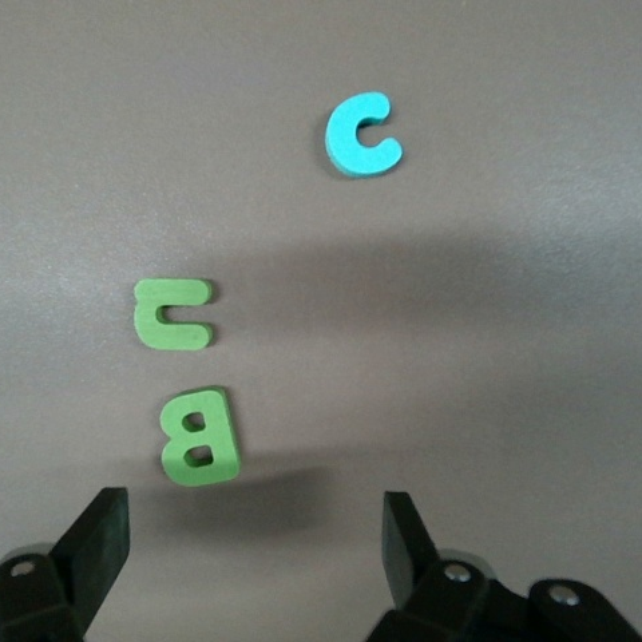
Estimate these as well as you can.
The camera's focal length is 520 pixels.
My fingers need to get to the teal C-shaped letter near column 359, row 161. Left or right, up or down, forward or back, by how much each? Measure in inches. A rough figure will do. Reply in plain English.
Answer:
1 inch to the right, 4 inches up and 0 inches forward in the gripper frame.
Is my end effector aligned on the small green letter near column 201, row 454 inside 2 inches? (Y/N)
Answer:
Y.
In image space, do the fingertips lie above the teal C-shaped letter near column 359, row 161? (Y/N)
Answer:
N.
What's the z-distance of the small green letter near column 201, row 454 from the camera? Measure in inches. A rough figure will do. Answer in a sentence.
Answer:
I'd estimate 7 inches.
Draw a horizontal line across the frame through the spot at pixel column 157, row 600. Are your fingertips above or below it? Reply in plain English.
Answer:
The fingertips appear above the spot at pixel column 157, row 600 in the frame.
